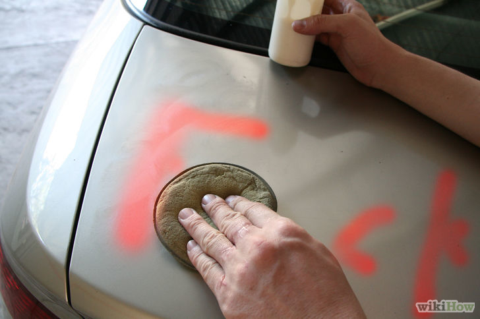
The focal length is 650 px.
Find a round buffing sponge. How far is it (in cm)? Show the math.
Position in the image: (194, 194)
Endpoints: (155, 227), (252, 173)
Size in pixels = sqrt((252 - 155)^2 + (227 - 173)^2) = 111 px
Physical size: about 11.5 cm
Depth = focal length * physical size / size in pixels = 650 * 11.5 / 111 = 67.3 cm
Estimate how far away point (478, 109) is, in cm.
78.6
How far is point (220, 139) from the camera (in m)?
0.719
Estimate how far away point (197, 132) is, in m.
0.721
